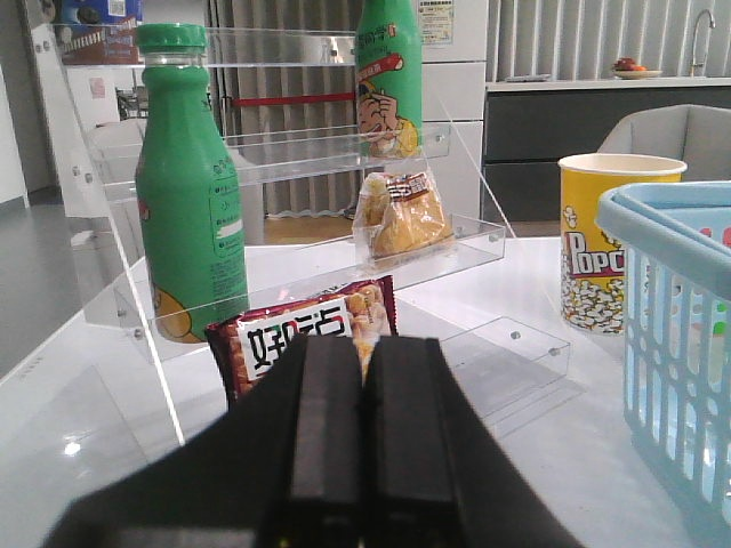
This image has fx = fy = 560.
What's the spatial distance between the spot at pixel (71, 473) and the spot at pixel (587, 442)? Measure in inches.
I get 15.2 inches.

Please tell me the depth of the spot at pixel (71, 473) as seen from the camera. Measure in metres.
I'd estimate 0.414 metres.

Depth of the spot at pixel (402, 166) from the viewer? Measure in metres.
That's 0.559 metres.

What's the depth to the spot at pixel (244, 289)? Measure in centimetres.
40.5 centimetres.

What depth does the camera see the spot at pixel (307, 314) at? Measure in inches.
Roughly 14.8 inches.

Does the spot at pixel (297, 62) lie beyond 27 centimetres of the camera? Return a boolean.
true

